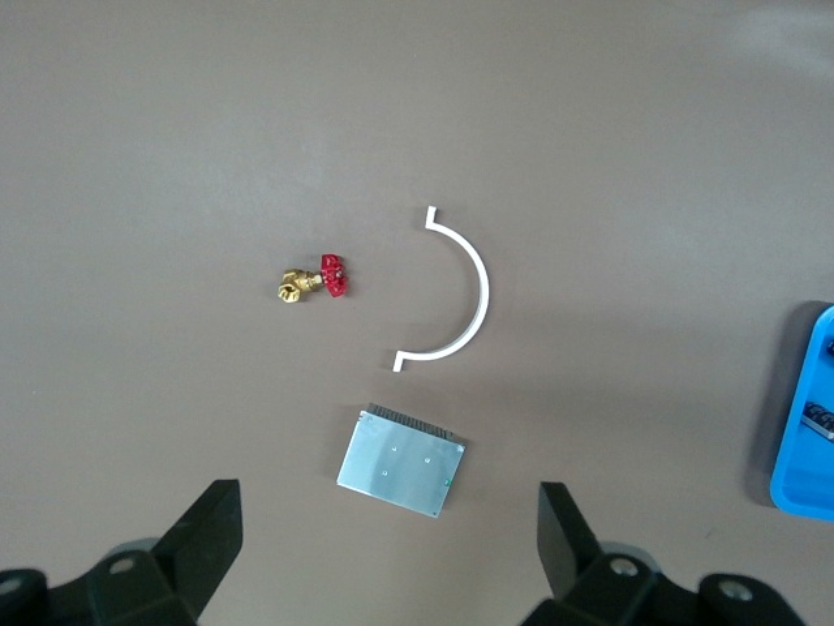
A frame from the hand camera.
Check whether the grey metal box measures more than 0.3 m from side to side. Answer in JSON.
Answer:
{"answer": false}
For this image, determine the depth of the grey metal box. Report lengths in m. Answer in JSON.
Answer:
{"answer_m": 0.602}
